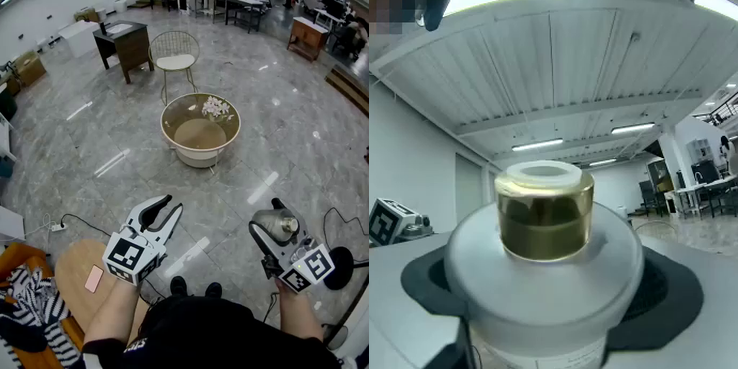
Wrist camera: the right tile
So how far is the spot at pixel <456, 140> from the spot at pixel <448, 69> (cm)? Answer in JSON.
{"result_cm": 196.2}
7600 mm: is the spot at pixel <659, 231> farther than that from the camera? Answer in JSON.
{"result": false}
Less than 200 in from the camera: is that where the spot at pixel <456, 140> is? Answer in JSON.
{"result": true}
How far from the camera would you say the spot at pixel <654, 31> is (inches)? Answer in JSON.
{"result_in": 52.4}
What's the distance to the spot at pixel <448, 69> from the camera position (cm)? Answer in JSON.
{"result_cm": 149.7}
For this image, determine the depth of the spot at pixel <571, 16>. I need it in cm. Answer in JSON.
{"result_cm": 113.4}
